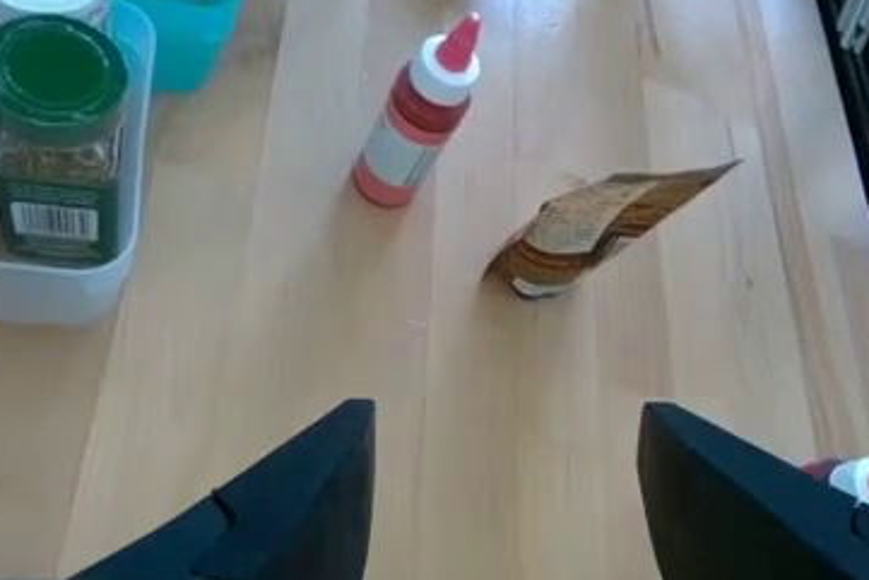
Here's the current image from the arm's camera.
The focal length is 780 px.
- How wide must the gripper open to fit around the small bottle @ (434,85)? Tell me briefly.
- Something like 1.3 inches.
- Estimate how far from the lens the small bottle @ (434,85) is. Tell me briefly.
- That's 12.9 inches.
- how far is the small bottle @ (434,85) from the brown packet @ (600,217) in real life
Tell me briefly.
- About 3.7 inches, straight-line.
